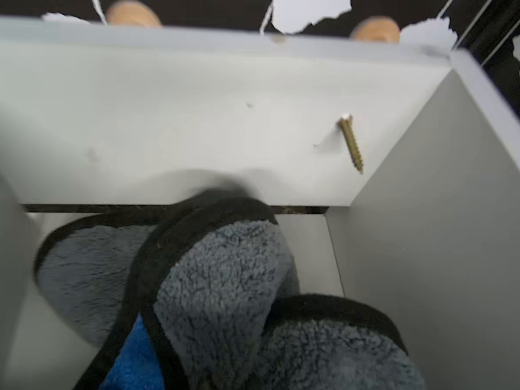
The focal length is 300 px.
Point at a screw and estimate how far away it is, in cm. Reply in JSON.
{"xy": [352, 145], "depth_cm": 11.9}
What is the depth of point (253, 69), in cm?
10.0
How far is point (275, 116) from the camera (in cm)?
11.7
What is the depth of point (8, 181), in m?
0.134
